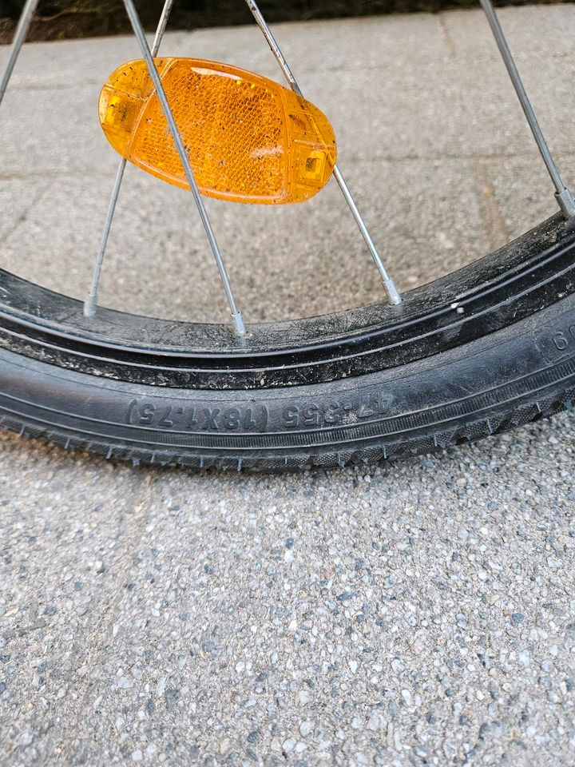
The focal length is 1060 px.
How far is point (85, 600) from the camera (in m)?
0.38
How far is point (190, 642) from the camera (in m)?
0.36
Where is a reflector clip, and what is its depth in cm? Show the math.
Pixel: (220, 130)
Opposite edges: (101, 97), (334, 164)
Span in pixels = sqrt((334 - 101)**2 + (164 - 97)**2) = 242 px
Real span ~ 8.8 cm
Distance = focal length * real span / span in pixels = 1060 * 8.8 / 242 = 38.5 cm
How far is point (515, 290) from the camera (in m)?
0.37
